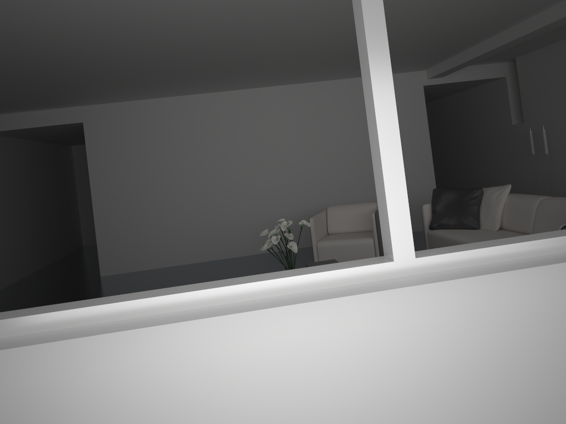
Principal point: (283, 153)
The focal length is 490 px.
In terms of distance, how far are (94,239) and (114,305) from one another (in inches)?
397

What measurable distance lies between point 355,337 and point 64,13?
276cm

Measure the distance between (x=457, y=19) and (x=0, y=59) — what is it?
4.19m

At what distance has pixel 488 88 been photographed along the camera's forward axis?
8414 mm

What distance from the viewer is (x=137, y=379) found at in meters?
1.92

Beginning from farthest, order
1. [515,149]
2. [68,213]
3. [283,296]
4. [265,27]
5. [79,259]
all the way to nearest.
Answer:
[68,213] → [79,259] → [515,149] → [265,27] → [283,296]

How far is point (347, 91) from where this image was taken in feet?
24.8

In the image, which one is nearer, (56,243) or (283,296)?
(283,296)

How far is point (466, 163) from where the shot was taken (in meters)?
9.52

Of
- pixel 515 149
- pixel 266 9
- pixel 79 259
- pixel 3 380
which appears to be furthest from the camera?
pixel 79 259

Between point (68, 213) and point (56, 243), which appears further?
point (68, 213)

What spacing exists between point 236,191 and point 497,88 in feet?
15.3

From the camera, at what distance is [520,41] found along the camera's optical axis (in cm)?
547

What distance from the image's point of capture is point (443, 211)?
17.6 ft

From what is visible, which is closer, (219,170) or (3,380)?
(3,380)

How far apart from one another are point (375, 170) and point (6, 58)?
3.70m

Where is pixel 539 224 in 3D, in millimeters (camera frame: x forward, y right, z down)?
(4440, 2342, 651)

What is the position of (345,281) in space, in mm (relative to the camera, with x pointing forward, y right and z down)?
(1701, 219, 447)

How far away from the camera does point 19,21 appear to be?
10.9 feet

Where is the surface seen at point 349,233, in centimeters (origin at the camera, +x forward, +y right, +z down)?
(591, 80, 97)

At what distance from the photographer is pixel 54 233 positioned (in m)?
9.29

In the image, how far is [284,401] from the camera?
198 centimetres

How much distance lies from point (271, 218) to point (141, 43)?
3.83 meters
